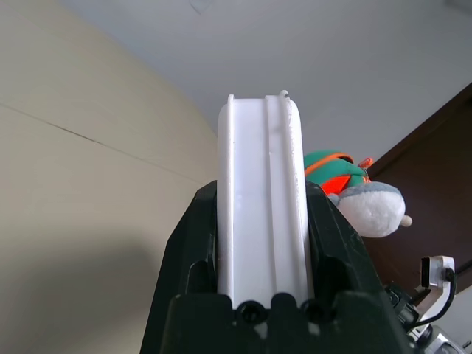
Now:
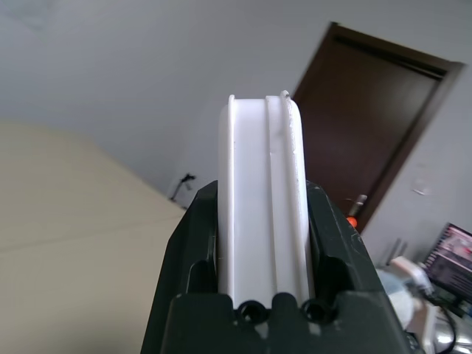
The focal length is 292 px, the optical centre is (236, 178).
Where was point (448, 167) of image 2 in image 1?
out of view
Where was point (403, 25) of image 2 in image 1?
out of view
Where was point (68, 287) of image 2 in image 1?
[168, 213]
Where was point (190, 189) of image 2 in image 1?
hidden
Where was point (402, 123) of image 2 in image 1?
out of view
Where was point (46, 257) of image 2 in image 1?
[157, 184]
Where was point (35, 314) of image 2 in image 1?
[144, 217]
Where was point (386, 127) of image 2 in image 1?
out of view
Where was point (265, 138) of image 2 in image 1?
moved
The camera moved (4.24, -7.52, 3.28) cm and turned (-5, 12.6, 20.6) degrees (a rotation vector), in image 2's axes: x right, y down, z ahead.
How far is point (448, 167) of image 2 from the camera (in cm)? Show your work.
Same point in image 1: out of view, so can't triangulate
Depth ~ 195.3 cm
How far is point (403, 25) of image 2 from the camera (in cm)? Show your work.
Same point in image 1: out of view, so can't triangulate
Depth ~ 202.2 cm
